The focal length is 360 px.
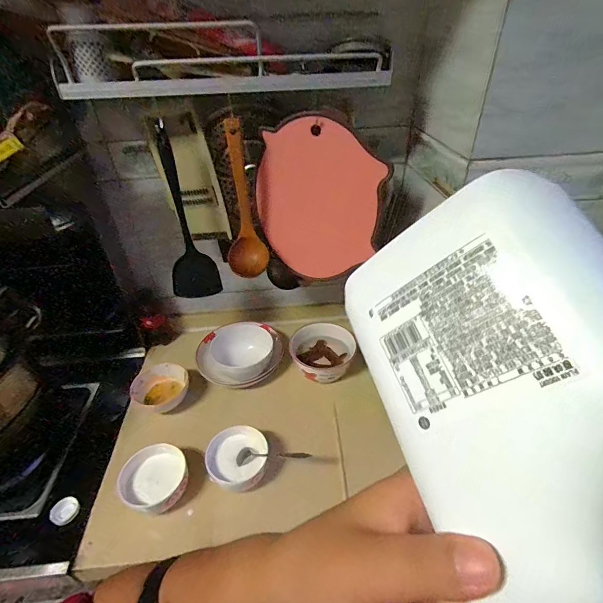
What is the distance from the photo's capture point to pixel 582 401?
0.397ft

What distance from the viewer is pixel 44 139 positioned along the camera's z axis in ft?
1.79

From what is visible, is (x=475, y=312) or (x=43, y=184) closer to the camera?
(x=475, y=312)

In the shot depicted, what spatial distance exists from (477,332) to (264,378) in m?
0.67

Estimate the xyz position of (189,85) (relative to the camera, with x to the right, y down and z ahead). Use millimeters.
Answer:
(-173, -333, 553)

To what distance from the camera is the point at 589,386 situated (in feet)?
0.40

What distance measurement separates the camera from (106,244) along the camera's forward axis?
78.1 centimetres

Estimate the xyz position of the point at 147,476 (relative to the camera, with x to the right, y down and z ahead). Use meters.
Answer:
(-0.254, 0.288, 0.589)

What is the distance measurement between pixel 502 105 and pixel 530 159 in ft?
0.30

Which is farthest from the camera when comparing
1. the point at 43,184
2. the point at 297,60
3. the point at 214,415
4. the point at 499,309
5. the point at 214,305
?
the point at 214,305

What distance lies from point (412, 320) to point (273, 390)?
25.65 inches

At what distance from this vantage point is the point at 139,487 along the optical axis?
0.58m

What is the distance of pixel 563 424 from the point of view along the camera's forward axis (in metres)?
0.12

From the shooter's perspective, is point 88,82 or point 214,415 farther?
point 214,415

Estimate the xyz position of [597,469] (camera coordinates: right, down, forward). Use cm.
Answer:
(9.8, 5.6, 11.9)

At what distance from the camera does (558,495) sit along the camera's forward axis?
127mm

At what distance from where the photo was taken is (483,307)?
0.473 feet

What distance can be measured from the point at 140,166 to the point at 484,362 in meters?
0.78

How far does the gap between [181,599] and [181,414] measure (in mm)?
524

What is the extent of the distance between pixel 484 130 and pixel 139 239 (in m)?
0.71

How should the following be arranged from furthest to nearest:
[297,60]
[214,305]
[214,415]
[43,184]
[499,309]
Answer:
1. [214,305]
2. [214,415]
3. [43,184]
4. [297,60]
5. [499,309]

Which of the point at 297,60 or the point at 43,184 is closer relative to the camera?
the point at 297,60

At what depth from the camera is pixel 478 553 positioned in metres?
0.14
